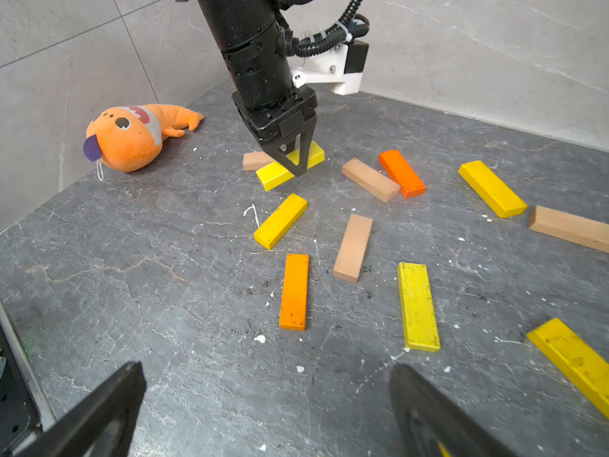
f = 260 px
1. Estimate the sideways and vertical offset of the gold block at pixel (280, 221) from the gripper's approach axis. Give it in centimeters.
To line the gripper up with the gold block at pixel (280, 221) in its own frame, it should move 1.1 cm right and 6.6 cm down.
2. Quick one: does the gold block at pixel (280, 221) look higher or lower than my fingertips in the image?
In the image, the gold block at pixel (280, 221) appears higher than the fingertips.
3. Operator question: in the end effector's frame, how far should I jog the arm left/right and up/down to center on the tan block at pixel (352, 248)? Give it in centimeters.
To center the tan block at pixel (352, 248) on the tool axis, the gripper moves 10.2 cm right and 7.9 cm down.
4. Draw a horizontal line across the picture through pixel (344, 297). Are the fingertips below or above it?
The fingertips appear below pixel (344, 297) in the picture.
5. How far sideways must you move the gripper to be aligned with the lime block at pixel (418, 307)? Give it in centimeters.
15.8 cm right or so.
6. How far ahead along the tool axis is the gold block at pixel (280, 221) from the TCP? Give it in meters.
0.268 m.
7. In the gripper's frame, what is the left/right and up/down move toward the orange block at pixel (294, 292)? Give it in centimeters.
In gripper coordinates, pointing the fingers straight at the orange block at pixel (294, 292) calls for a shift of 2.6 cm right and 11.0 cm down.
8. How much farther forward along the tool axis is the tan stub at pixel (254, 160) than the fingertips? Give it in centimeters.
Around 39.0 cm forward.
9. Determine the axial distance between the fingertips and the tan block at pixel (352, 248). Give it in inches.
The tan block at pixel (352, 248): 8.6 in.
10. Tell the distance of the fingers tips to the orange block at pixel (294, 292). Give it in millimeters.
The orange block at pixel (294, 292) is 210 mm away.
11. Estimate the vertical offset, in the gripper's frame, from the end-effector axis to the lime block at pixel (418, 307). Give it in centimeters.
The TCP, moving up or down in the gripper's own frame to center on the lime block at pixel (418, 307), needs to go 10.6 cm down.
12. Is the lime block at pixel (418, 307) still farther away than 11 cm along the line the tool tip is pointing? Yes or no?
yes
